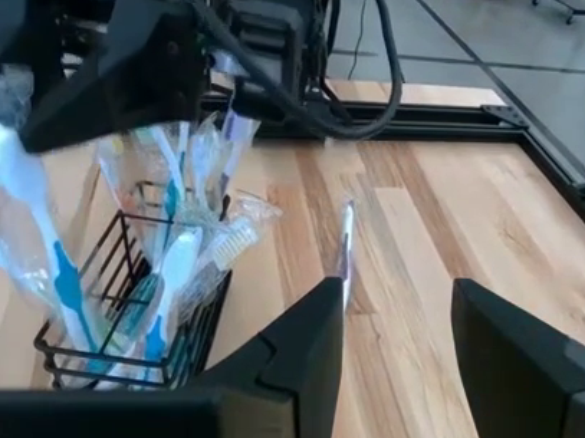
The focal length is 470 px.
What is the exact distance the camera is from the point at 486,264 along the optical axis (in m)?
0.49

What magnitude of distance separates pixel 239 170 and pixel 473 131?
0.36 metres

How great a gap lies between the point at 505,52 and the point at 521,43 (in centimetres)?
36.7

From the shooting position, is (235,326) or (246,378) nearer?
(246,378)

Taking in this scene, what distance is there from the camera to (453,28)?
12.170ft

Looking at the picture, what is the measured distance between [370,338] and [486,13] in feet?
15.08

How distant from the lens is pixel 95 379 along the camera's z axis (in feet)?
0.94

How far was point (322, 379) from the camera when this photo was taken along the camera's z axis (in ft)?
0.25

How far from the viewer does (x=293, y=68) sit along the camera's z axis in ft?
0.72

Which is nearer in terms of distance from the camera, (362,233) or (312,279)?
(312,279)

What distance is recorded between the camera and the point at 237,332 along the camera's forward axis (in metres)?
0.40

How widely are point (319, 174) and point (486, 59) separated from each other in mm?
3268

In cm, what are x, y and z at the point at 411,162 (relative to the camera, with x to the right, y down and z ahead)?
(16.3, -7.6, 62.0)

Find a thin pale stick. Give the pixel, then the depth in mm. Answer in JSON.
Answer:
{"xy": [347, 250], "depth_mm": 481}

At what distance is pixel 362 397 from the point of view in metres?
0.37

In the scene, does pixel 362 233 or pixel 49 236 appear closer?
pixel 49 236

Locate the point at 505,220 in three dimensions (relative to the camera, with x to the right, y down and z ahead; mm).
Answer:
(264, 2, 550)

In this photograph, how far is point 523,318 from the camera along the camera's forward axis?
0.256 ft
